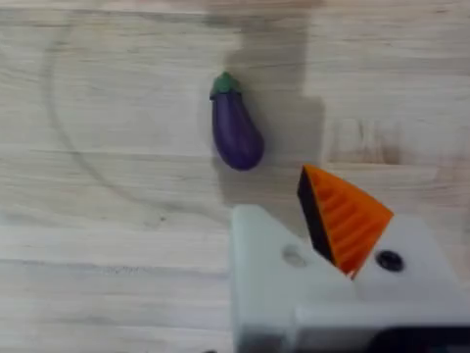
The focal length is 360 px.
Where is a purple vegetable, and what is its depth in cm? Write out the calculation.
Location: (238, 137)
Edge pixels: (213, 85), (250, 168)
Span in the image = √((250 − 213)² + (168 − 85)²) = 91 px
True span ≈ 8.7 cm
Depth = focal length × true span / span in the image = 360 × 8.7 / 91 = 34.4 cm
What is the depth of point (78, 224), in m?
0.399
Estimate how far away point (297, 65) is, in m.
0.354
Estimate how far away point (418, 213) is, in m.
0.386
